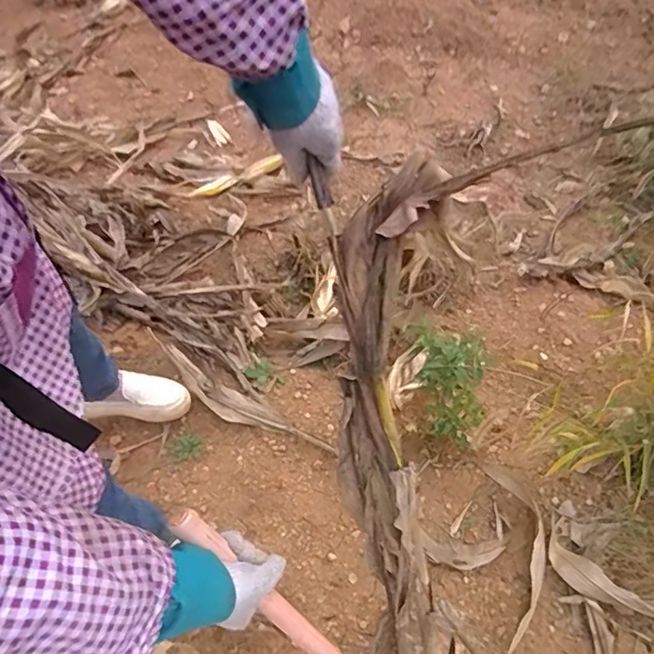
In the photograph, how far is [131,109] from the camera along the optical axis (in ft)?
7.490

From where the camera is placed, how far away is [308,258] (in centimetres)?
144.8

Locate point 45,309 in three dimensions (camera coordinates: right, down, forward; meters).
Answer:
(-0.319, -0.013, 0.639)

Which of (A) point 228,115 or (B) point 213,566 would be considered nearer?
(B) point 213,566

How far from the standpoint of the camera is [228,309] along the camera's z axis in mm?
1378

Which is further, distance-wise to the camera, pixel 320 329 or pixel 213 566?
pixel 320 329

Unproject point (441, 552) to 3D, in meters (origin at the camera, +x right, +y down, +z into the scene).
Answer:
(0.228, 0.450, 0.948)

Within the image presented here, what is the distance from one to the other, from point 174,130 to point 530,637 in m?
1.994

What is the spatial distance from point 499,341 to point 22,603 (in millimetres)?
1148

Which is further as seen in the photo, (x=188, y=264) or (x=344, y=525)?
(x=188, y=264)

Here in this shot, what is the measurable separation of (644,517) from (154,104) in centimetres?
224.3

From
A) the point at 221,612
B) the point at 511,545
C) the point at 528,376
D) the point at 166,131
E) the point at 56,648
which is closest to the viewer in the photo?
the point at 56,648

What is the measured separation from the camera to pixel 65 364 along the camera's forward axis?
2.151 feet

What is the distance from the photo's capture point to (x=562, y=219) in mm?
1612

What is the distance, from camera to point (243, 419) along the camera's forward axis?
1197mm

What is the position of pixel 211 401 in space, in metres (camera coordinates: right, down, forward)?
(-0.265, 0.182, 1.227)

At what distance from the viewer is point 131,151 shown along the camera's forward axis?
1.945 metres

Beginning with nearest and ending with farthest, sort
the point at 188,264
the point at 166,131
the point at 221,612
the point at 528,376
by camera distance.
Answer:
1. the point at 221,612
2. the point at 528,376
3. the point at 188,264
4. the point at 166,131

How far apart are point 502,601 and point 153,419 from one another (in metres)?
0.851

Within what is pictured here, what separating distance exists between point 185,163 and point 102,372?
1095 mm

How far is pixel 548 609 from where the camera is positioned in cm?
89.7

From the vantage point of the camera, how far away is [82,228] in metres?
1.530

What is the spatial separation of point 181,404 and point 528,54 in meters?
1.909
